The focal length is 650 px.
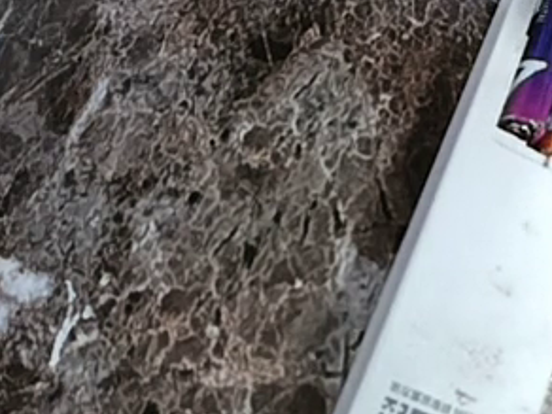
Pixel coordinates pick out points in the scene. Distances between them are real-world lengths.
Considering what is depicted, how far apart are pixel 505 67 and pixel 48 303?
11.0 cm

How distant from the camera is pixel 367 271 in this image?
138mm

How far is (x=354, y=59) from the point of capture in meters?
0.152

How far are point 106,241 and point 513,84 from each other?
0.093 m

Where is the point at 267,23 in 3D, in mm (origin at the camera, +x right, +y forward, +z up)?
(-3, 154, 44)

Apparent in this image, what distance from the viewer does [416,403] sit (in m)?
0.110

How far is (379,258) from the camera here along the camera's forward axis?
5.47 inches

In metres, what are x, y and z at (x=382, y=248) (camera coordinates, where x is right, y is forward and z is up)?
(0.023, 0.140, -0.009)

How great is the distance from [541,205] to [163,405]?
87 millimetres

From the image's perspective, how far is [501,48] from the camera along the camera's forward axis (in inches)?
5.19

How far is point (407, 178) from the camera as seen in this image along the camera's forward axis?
0.144 metres

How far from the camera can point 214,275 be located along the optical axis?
0.137 metres

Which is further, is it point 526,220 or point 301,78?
point 301,78

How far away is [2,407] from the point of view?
0.418 ft

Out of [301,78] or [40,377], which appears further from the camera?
[301,78]

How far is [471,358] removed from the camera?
11.3cm

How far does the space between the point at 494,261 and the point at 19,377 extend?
0.331 feet

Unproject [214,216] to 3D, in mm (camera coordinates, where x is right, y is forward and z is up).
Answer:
(-13, 140, -2)

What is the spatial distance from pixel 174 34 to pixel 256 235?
0.174ft

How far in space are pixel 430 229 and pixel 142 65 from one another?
7.7cm
